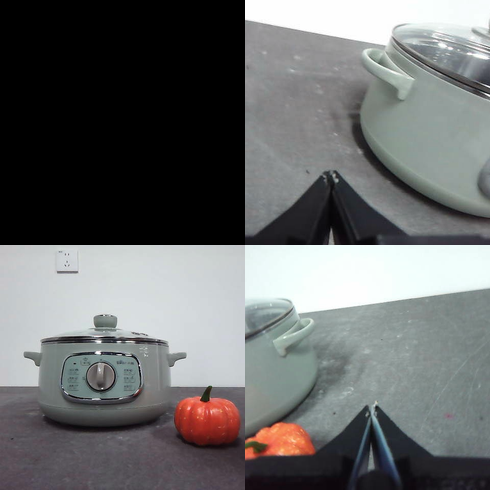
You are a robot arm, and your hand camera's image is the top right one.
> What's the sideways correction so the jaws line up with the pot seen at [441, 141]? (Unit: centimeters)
10.2cm right
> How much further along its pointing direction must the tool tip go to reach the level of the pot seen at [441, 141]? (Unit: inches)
approximately 5.1in
